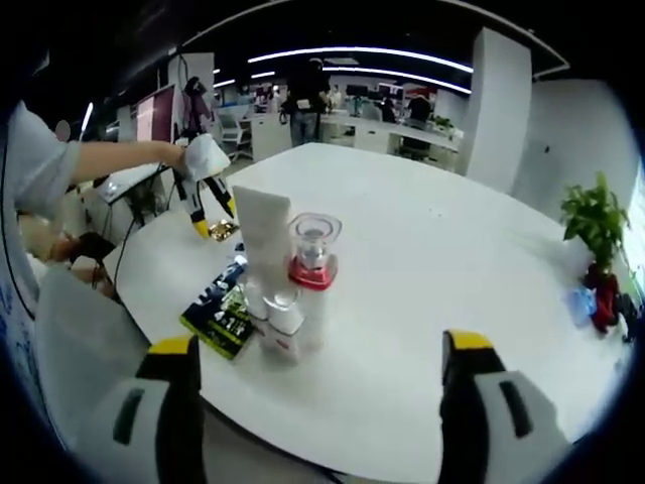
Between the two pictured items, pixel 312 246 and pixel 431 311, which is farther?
pixel 431 311

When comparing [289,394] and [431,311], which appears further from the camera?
[431,311]

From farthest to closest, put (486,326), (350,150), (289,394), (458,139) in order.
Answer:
1. (458,139)
2. (350,150)
3. (486,326)
4. (289,394)

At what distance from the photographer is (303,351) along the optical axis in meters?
0.234

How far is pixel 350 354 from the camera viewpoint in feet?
0.761

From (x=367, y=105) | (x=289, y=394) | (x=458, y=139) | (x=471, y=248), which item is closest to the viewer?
(x=289, y=394)

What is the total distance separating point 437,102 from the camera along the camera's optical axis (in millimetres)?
3630

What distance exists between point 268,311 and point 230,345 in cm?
11.8

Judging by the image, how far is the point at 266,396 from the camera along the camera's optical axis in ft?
0.601

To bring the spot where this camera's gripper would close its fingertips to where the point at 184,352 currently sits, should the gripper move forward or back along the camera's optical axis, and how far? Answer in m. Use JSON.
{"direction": "back", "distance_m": 0.052}

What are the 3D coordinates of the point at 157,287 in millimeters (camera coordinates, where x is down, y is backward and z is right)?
(83, -288, -290)

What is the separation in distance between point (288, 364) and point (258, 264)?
0.424 ft

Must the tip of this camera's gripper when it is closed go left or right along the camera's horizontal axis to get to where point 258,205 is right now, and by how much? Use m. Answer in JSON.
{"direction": "left", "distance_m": 0.061}

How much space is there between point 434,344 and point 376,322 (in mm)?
92

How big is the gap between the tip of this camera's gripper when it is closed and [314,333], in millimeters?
95

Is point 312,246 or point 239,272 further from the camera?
point 239,272

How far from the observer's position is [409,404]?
0.566 ft

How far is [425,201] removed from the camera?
1.916ft

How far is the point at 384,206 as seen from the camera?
537 millimetres

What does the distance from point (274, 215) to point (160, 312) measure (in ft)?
0.891

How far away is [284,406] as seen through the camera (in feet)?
0.575

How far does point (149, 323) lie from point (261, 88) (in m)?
5.173

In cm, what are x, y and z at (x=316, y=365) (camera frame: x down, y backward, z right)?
(14.7, -22.0, -0.5)

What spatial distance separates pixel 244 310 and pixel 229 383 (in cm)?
10.9

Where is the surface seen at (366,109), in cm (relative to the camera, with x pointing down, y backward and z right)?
(-227.8, -310.1, 78.3)

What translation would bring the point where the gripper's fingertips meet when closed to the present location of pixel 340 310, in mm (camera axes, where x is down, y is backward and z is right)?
(41, -158, 15)

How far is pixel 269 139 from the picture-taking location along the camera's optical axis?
2681 mm
